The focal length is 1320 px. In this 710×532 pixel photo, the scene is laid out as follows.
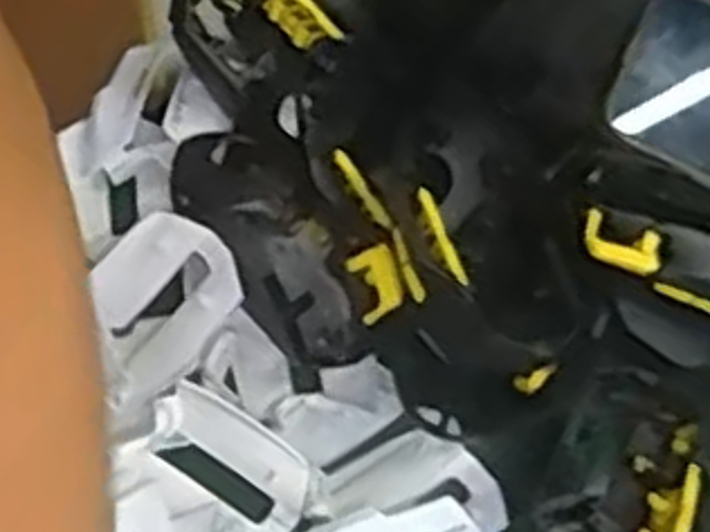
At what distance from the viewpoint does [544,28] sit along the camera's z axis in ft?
2.008

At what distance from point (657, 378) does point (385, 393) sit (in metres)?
0.115

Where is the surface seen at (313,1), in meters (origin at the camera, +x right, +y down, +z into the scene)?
(-0.021, -0.118, 0.616)

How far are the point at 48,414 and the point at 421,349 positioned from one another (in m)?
0.263

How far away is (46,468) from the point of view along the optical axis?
34.1 cm

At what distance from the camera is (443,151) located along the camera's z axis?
613mm

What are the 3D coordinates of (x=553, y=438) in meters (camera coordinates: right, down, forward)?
(0.079, 0.073, 0.576)

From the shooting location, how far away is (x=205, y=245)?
21.87 inches

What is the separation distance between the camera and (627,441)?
1.959ft

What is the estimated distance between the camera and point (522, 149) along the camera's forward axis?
2.011 feet

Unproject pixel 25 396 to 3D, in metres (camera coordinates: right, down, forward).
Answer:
(-0.084, 0.033, 0.333)

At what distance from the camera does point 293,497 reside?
1.825 ft

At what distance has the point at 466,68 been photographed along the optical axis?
0.622 meters

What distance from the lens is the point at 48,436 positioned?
33.9 centimetres
